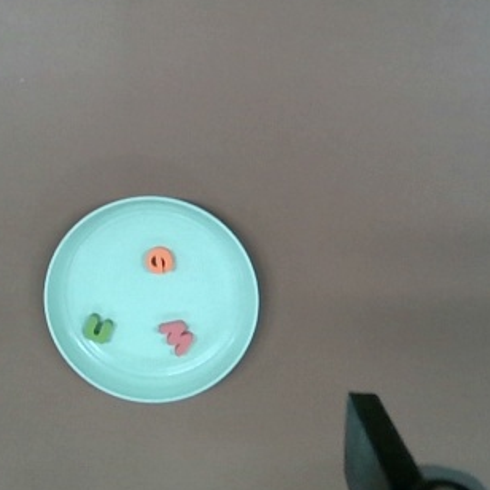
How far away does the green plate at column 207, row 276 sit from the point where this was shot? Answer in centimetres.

58.1 centimetres

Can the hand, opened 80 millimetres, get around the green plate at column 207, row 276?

no

